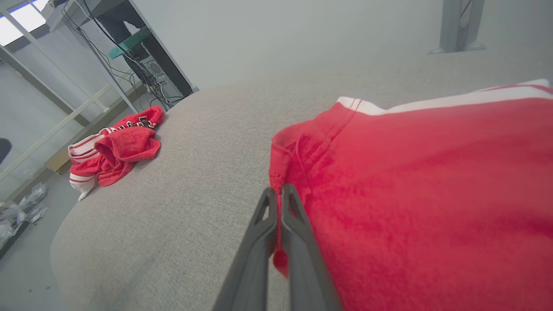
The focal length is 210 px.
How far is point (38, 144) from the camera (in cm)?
173.7
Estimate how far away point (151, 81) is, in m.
1.388
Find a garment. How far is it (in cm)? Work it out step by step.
Location: (104, 154)
Endpoints: (70, 175), (155, 132)
Apparent size = sqrt((155 - 70)^2 + (175 - 132)^2) = 95 px
True size: about 16.5 cm
Distance = focal length * true size / apparent size = 210 * 16.5 / 95 = 36.5 cm
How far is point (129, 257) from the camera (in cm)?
23.4
